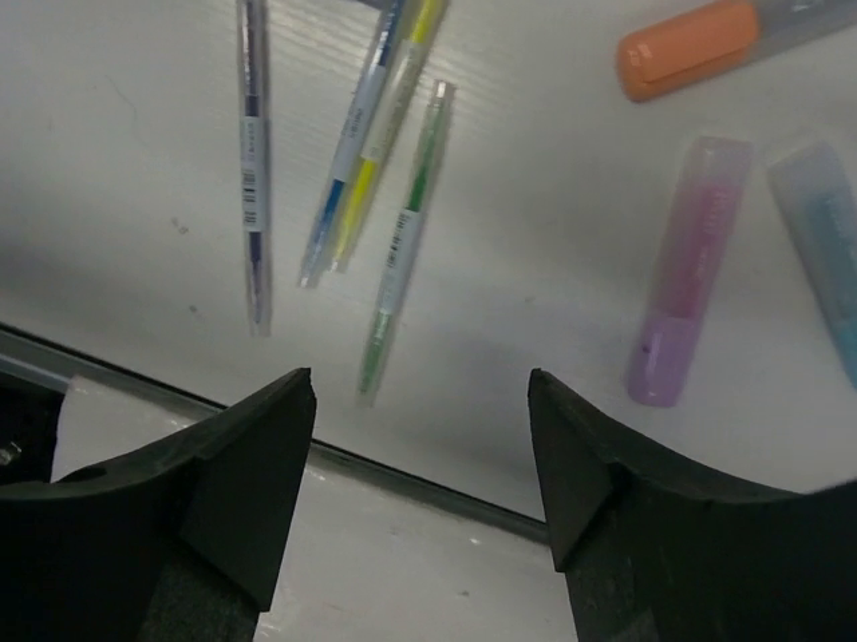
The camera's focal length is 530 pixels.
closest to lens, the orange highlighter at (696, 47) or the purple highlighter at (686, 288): orange highlighter
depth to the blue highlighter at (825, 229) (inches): 8
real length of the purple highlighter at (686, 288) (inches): 5
